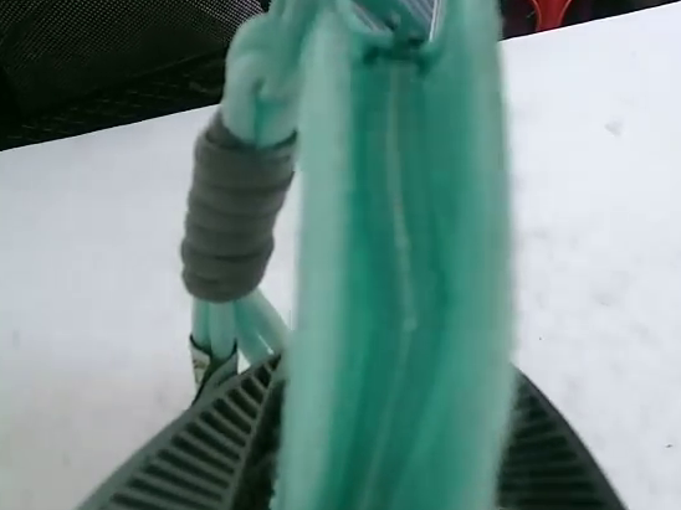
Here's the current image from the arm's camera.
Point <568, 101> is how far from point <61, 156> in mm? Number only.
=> 398
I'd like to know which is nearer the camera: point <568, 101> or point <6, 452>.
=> point <6, 452>
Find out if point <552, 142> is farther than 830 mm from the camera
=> Nope
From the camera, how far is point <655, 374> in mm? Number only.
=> 269
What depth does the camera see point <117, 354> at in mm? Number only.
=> 288
